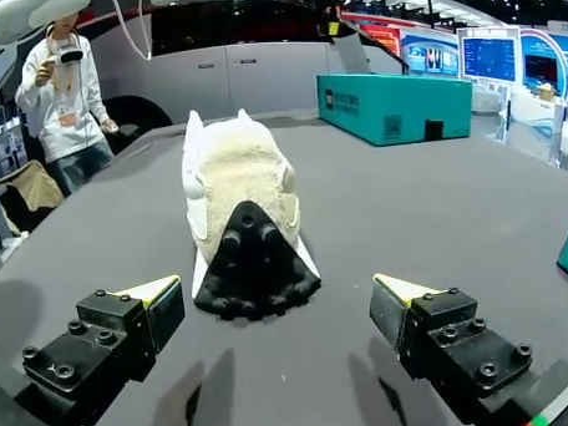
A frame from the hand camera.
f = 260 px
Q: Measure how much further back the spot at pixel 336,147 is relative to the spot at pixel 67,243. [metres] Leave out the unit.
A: 0.25
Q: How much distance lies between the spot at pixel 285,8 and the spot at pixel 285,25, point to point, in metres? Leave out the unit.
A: 0.21
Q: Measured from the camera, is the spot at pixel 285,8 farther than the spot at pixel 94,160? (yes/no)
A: yes
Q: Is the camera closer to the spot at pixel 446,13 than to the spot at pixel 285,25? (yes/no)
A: no
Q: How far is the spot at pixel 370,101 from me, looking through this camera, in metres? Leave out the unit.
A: 0.47
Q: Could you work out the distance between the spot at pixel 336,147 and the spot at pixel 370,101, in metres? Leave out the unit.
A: 0.12
